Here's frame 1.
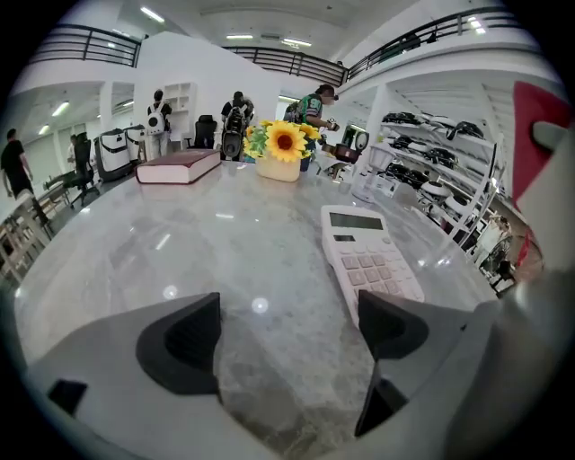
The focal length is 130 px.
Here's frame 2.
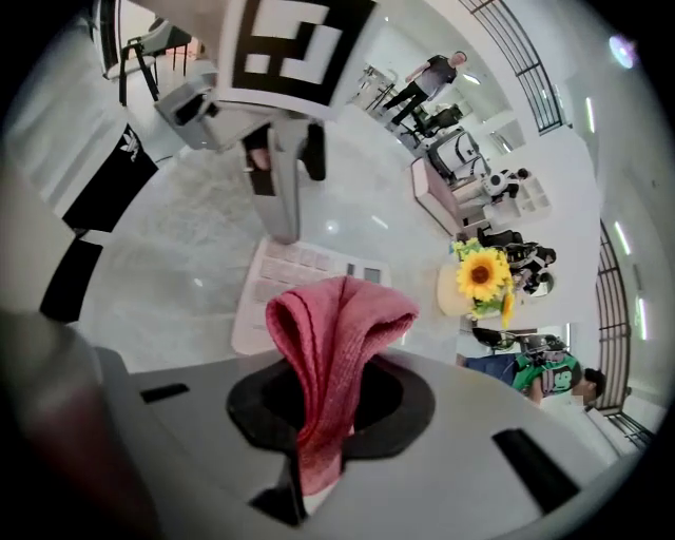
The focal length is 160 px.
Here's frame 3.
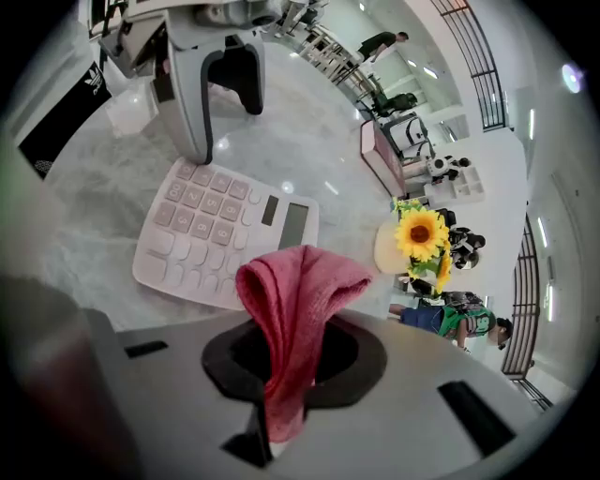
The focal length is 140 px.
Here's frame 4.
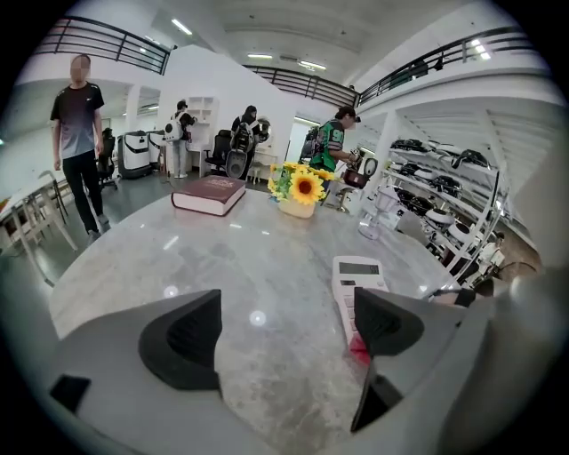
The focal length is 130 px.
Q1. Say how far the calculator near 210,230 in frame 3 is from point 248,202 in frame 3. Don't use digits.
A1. Four centimetres

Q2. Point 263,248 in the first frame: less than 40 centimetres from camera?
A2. Yes

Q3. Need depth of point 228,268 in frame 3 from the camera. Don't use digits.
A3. Eleven centimetres

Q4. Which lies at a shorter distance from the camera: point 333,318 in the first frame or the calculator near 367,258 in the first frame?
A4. Point 333,318 in the first frame

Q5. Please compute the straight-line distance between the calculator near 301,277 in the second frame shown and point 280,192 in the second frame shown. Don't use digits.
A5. Eight centimetres

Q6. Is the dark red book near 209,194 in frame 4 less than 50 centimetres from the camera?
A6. Yes

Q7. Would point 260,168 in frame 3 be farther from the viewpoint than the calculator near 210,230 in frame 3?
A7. Yes

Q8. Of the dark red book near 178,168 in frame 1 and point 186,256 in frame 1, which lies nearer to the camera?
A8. Point 186,256 in frame 1

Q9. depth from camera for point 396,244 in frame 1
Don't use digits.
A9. Twenty-three centimetres

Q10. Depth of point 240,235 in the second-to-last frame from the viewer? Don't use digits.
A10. Twelve centimetres

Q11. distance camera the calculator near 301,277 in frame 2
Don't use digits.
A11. Sixteen centimetres

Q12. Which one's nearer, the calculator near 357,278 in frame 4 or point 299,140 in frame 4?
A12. The calculator near 357,278 in frame 4

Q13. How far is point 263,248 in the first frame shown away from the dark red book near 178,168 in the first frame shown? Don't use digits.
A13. Twenty-six centimetres

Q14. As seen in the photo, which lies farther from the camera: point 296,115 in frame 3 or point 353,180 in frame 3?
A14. Point 353,180 in frame 3

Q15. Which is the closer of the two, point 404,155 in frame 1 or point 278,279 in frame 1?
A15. Point 278,279 in frame 1

